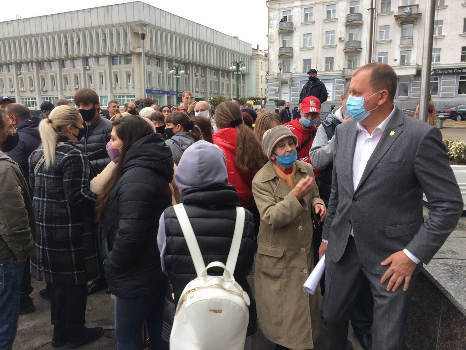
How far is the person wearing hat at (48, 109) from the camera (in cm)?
660.5
